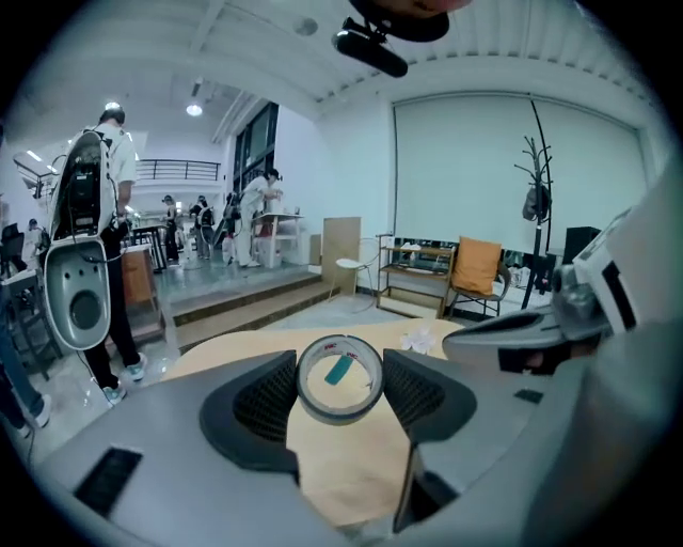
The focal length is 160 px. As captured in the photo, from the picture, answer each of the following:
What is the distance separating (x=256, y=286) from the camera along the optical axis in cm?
169.0

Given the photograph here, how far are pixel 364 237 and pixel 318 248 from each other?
0.770m

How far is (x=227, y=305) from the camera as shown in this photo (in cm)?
130.9

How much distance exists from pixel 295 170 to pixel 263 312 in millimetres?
2436

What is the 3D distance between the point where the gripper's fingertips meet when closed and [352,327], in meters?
0.472

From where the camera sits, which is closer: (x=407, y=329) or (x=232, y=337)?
(x=232, y=337)

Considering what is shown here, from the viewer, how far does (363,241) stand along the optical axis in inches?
78.03

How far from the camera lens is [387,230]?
1803 mm

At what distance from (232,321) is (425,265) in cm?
206.5

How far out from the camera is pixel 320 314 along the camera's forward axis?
1561 millimetres

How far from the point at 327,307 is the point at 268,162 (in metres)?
3.903

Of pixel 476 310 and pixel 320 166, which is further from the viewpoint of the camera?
pixel 320 166

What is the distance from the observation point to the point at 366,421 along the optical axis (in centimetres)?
23.7

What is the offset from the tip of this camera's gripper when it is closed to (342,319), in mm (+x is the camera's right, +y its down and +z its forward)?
(13, 372, 1366)

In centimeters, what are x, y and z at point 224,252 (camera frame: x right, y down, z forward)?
(-210.8, -40.0, 259.5)

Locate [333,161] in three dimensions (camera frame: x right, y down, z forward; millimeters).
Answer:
(-88, -1585, 2010)

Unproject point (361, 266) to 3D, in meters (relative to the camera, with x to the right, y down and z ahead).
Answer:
(0.215, -0.079, 1.611)

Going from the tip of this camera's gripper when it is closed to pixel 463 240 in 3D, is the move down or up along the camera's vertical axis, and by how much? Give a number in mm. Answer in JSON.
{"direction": "up", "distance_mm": 363}

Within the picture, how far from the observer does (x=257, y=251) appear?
248.2 centimetres

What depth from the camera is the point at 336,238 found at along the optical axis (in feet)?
7.125

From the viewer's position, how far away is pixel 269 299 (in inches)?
63.86

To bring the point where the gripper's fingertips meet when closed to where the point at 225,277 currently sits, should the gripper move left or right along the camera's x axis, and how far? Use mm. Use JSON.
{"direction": "left", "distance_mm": 1390}

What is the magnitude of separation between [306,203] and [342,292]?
1511mm

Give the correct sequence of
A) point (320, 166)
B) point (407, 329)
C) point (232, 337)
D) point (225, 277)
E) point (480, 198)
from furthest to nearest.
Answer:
point (320, 166) > point (225, 277) > point (480, 198) > point (407, 329) > point (232, 337)

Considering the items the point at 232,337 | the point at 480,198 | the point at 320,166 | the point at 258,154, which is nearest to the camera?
the point at 232,337

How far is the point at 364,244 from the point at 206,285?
73.32 inches
